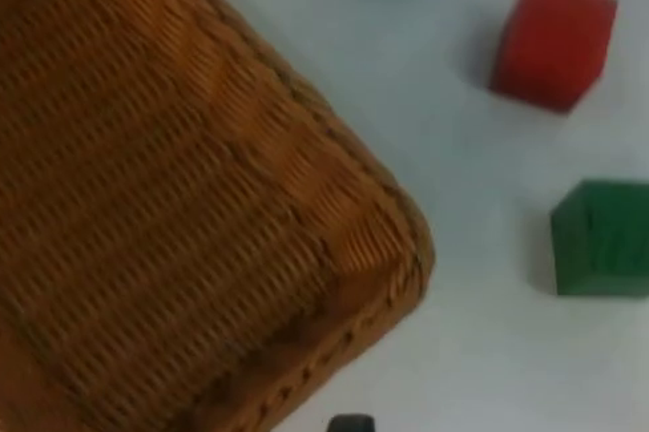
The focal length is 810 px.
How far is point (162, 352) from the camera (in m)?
0.376
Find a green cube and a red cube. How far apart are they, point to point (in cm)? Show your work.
Green cube: pixel (617, 231), depth ~ 38.7 cm
Red cube: pixel (552, 55), depth ~ 41.8 cm
Offset in the image plane ~ 9.4 cm
Depth offset = 41.8 - 38.7 = 3.1 cm
Total distance = sqrt(offset in the image plane**2 + depth offset**2) = sqrt(9.4**2 + 3.1**2) = 9.9 cm
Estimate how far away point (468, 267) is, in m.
0.422
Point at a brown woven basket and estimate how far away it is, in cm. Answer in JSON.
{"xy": [180, 243], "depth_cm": 39.3}
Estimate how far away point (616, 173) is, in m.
0.452
